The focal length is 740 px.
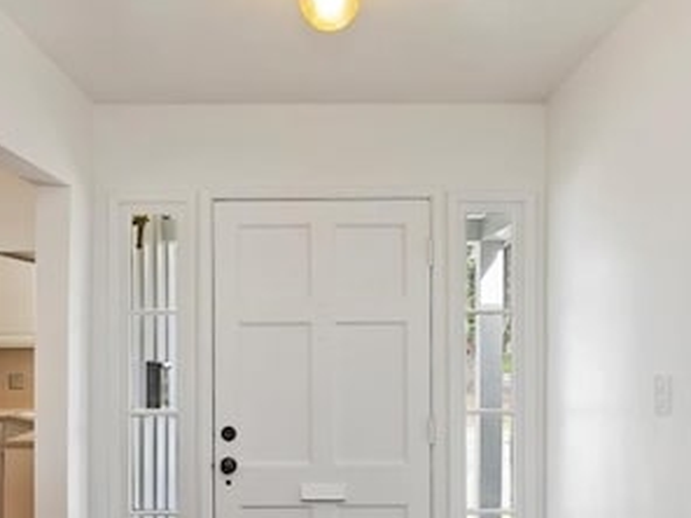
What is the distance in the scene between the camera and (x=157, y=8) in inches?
91.7

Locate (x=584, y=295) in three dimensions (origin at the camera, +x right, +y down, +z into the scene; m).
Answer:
(0.87, 0.14, 2.75)

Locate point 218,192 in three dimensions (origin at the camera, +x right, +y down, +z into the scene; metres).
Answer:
(-0.55, -0.27, 3.22)

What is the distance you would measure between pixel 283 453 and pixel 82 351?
95 centimetres

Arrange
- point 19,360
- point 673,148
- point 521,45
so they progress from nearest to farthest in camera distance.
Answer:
1. point 673,148
2. point 521,45
3. point 19,360

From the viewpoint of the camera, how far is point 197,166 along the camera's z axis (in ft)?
10.6

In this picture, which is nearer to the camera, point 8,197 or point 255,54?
point 255,54

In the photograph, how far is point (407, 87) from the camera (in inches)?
120

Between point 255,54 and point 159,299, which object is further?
point 159,299

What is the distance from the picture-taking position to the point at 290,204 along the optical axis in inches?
128

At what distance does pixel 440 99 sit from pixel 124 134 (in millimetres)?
1344

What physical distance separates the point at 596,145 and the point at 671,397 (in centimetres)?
103

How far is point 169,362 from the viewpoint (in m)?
3.19

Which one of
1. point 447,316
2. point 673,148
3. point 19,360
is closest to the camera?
point 673,148

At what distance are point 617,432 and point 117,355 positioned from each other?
6.58ft

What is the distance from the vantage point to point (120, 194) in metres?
3.20

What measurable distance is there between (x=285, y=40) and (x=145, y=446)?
1.77 m

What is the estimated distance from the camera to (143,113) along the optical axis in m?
3.25

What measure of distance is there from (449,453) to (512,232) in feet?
3.28

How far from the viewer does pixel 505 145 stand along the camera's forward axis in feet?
10.8

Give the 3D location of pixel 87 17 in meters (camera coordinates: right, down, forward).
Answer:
(-0.81, -0.74, 2.39)

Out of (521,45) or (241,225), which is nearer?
(521,45)

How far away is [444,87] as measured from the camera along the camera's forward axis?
3.06 meters
